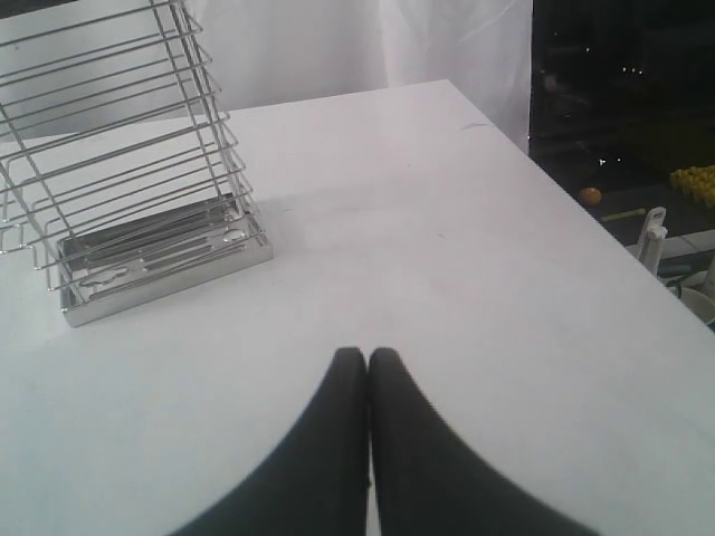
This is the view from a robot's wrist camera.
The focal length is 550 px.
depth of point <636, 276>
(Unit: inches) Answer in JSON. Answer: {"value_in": 14.6}
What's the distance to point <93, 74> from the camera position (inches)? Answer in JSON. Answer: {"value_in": 28.0}
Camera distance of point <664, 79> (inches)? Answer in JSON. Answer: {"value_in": 93.5}
